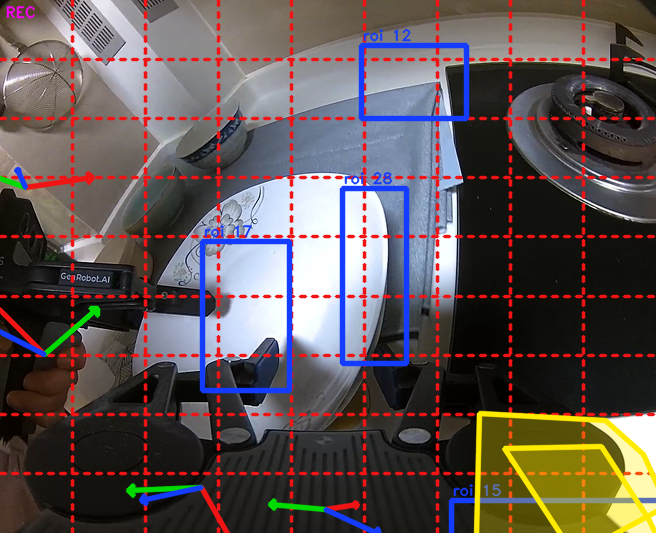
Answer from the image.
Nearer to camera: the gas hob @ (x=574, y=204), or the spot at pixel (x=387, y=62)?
The gas hob @ (x=574, y=204)
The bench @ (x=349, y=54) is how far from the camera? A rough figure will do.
397 mm
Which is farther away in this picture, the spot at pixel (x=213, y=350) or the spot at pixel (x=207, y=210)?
The spot at pixel (x=207, y=210)
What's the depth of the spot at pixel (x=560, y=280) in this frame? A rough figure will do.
142 mm
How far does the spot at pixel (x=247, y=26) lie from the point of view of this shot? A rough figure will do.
389 mm
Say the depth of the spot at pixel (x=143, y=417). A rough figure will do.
54 mm
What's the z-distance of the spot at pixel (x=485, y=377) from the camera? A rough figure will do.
76 mm
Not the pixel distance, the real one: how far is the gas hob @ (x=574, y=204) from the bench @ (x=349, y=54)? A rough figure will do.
406 mm
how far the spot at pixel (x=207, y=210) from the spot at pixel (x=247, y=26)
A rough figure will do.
347 mm
